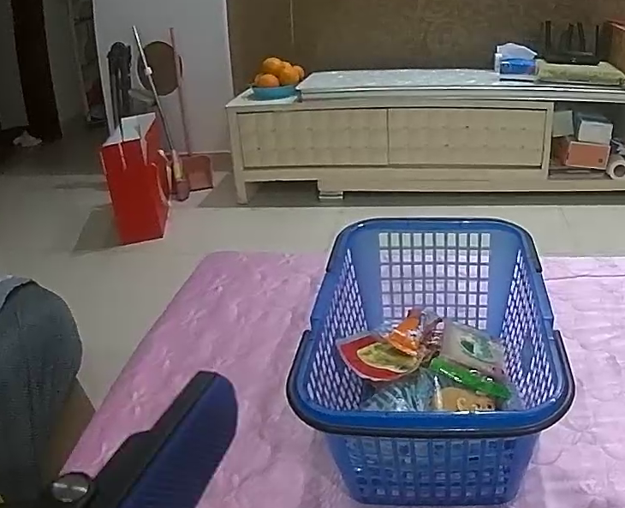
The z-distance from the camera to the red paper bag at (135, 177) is 165.5 centimeters.
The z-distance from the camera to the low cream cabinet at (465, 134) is 163.8 centimeters.
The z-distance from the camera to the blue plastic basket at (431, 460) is 31.1 centimeters.
